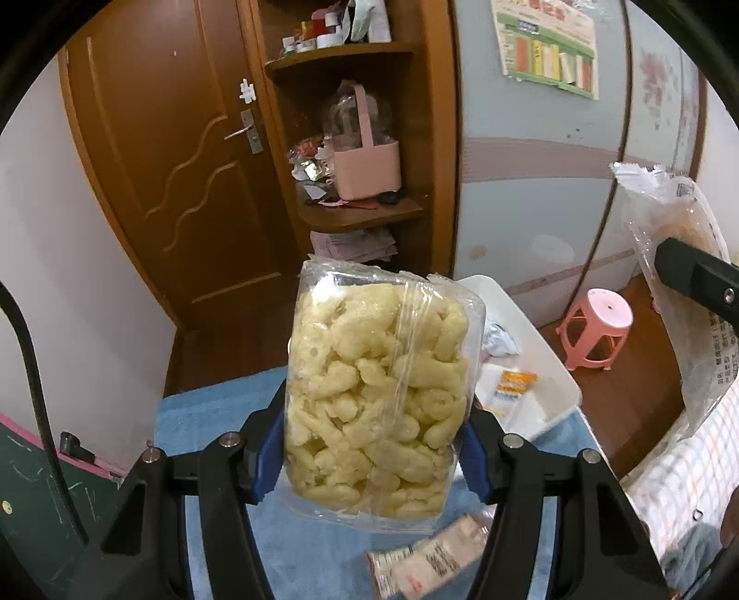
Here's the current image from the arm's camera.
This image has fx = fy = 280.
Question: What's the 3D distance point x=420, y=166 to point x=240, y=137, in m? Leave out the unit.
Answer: 0.754

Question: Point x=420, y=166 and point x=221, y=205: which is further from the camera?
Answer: point x=221, y=205

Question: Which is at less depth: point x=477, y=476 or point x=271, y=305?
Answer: point x=477, y=476

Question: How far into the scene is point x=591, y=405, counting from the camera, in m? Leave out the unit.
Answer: 0.893

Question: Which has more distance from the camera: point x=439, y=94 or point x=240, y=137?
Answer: point x=240, y=137

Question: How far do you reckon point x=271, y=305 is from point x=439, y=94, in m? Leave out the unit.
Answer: 1.303

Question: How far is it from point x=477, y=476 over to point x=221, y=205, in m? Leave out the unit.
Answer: 1.268

